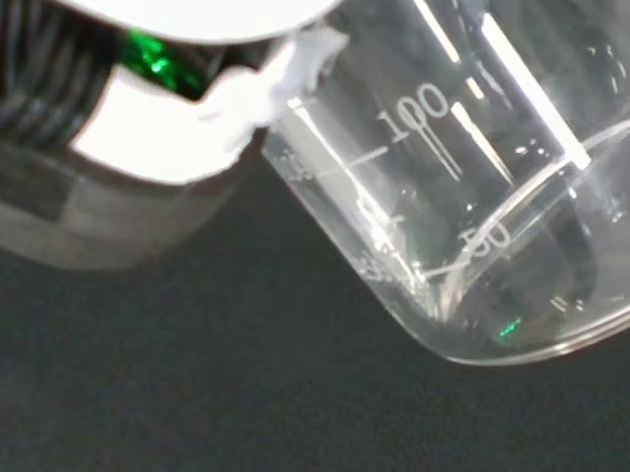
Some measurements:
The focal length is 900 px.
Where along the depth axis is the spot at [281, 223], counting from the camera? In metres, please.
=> 0.264
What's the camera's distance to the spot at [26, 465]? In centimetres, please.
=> 24.3
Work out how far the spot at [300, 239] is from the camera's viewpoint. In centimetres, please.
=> 26.6
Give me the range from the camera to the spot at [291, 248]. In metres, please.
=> 0.265
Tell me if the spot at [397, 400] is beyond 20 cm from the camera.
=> yes
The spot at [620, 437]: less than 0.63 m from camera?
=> yes
